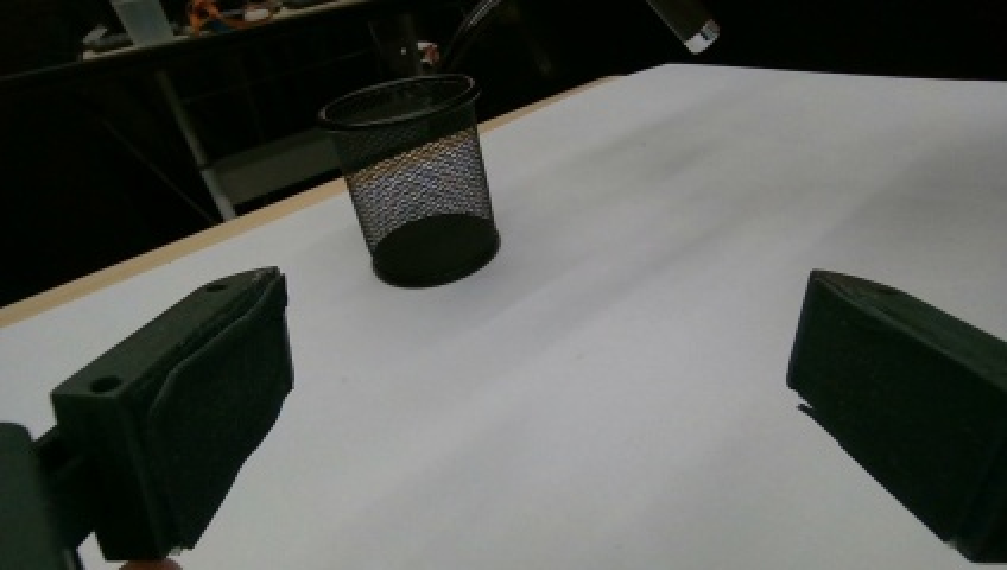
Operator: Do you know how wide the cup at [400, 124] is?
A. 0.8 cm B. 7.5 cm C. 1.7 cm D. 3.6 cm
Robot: B. 7.5 cm
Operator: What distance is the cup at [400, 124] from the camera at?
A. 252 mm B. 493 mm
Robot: A. 252 mm
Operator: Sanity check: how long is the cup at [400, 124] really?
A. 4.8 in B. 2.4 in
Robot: A. 4.8 in
